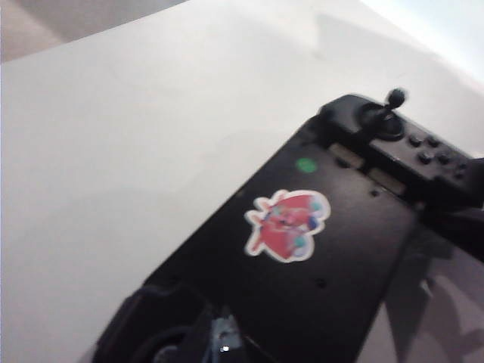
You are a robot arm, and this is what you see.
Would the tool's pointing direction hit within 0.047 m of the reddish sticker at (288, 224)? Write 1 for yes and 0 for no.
1
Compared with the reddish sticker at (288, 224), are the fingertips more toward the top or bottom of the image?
bottom
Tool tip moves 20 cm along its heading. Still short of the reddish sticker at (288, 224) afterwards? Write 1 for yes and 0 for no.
0
